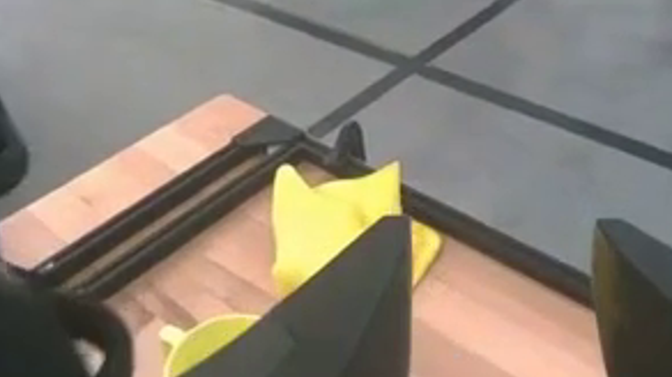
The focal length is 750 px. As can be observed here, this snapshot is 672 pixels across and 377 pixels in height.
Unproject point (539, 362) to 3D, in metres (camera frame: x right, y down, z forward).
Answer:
(0.173, 0.146, 0.639)

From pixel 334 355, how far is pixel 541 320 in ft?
2.101

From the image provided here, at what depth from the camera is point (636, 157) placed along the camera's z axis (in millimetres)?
2101

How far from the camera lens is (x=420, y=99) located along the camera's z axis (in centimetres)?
244.9

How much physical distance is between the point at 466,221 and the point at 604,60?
1947 mm

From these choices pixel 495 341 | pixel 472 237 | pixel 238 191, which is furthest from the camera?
pixel 238 191

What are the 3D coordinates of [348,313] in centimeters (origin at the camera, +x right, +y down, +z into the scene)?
(0.1, 1.2, 7.6)

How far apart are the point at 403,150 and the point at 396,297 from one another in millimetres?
2188

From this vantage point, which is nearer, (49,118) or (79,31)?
(49,118)

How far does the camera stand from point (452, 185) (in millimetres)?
2122

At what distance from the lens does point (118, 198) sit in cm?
88.4

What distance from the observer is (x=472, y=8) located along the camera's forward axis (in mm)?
2870

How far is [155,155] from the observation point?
94.1cm

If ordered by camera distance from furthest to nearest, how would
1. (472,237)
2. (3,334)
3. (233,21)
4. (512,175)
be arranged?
(233,21) > (512,175) > (472,237) > (3,334)

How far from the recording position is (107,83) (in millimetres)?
2742

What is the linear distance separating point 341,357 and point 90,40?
3122 millimetres

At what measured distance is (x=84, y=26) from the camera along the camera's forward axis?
10.127ft

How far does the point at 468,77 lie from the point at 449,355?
1.949 meters

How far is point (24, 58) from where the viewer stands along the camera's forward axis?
9.614 ft

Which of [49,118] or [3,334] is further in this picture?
[49,118]

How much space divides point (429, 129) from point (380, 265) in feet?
7.422

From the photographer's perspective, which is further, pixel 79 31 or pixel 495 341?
pixel 79 31

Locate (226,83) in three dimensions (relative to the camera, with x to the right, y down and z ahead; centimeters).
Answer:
(-36.4, -36.1, 265.8)
